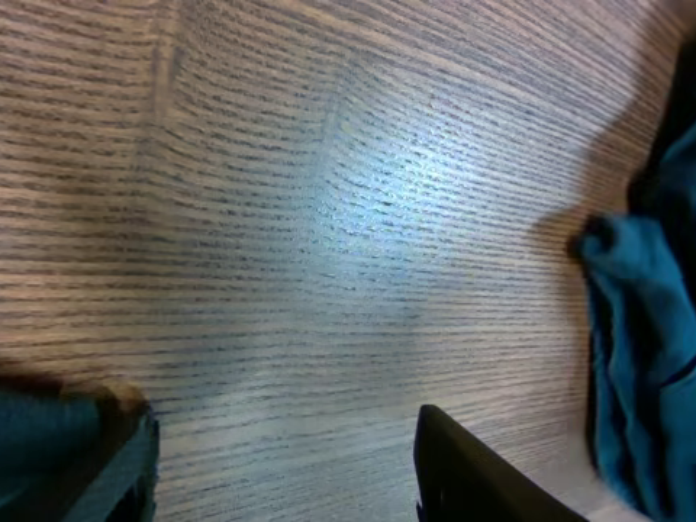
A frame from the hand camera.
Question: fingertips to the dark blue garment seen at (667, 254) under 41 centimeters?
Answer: Yes.

